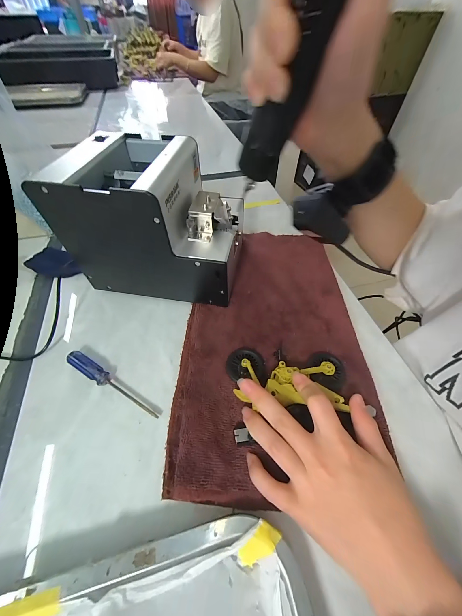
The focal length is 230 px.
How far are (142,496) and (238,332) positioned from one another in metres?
0.167

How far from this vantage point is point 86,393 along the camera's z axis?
0.235 meters

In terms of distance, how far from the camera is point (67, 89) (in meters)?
0.941

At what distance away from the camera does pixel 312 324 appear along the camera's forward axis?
273mm

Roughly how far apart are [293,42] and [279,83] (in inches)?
0.69

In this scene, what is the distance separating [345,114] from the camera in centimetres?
16.0

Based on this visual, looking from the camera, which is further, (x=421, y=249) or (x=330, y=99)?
(x=421, y=249)

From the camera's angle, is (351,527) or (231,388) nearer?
(351,527)

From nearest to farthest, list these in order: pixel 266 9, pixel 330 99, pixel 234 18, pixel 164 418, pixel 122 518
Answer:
pixel 266 9 → pixel 330 99 → pixel 122 518 → pixel 164 418 → pixel 234 18

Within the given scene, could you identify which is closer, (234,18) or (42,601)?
(42,601)

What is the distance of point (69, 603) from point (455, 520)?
0.924 ft

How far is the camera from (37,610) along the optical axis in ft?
0.454

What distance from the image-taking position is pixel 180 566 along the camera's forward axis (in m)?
0.154

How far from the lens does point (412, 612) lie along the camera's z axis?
122 mm

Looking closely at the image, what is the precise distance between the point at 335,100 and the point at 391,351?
246 millimetres

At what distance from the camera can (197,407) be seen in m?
0.213

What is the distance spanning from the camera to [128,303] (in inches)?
11.91

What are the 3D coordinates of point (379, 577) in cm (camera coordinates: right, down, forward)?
(8.8, 16.0, 13.7)

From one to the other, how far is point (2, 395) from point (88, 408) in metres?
0.093

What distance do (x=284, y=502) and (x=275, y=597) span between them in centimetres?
4.9

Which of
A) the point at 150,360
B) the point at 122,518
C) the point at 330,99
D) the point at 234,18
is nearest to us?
the point at 330,99

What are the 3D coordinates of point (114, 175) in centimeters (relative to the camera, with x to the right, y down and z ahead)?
(-12.0, -13.7, 23.9)

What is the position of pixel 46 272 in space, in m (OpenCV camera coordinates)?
(-0.264, -0.051, 0.329)
